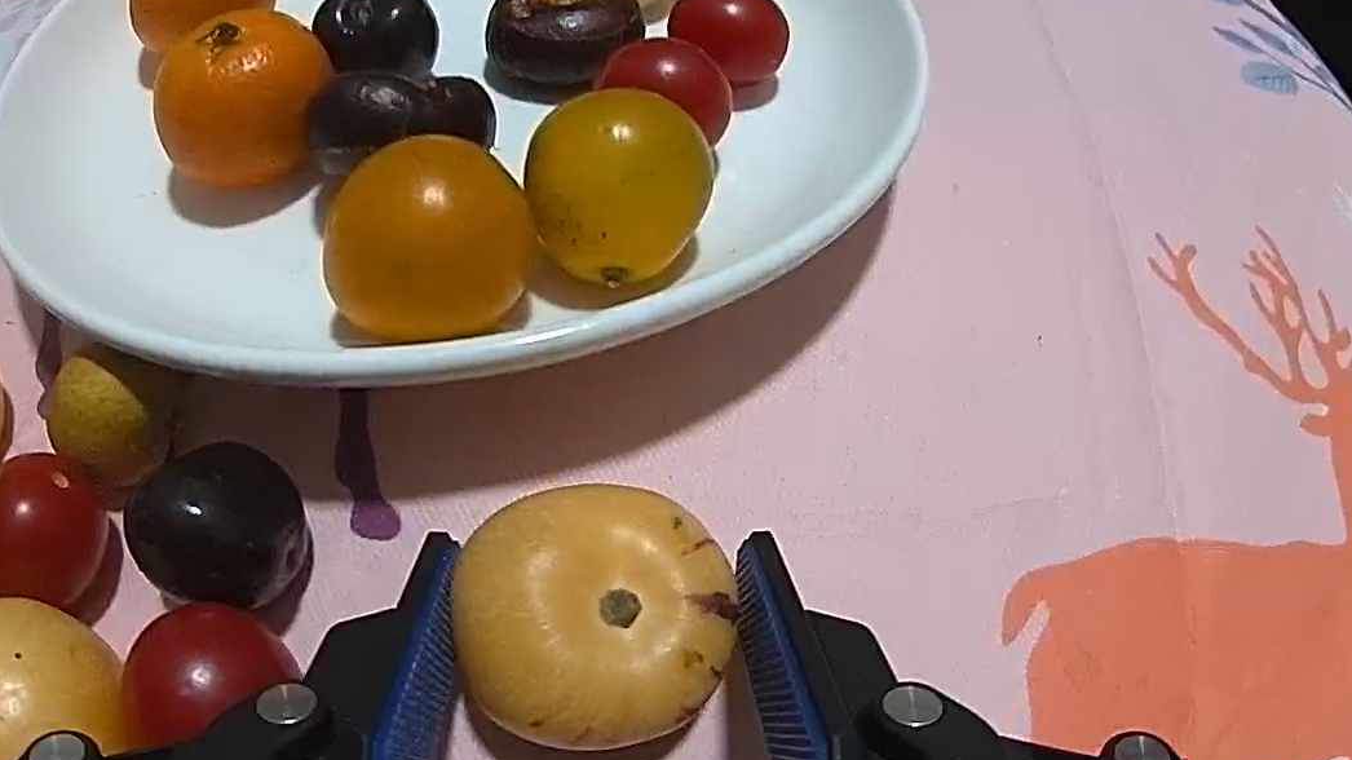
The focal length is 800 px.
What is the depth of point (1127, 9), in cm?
28.0
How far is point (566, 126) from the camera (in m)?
0.144
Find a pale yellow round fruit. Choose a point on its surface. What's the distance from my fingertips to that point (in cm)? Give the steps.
Where the fingertips would meet: pixel (610, 573), depth: about 12.9 cm
Pale yellow round fruit: pixel (595, 614), depth: about 10.1 cm
Ahead = object depth - fingertip depth = 10.1 - 12.9 = -2.8 cm
Right of the fingertips: about -0.2 cm
Down from the fingertips: about -0.2 cm
Total distance = sqrt(ahead^2 + right^2 + down^2) = sqrt((-2.8)^2 + (-0.2)^2 + (-0.2)^2) = 2.8 cm
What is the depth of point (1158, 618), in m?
0.125
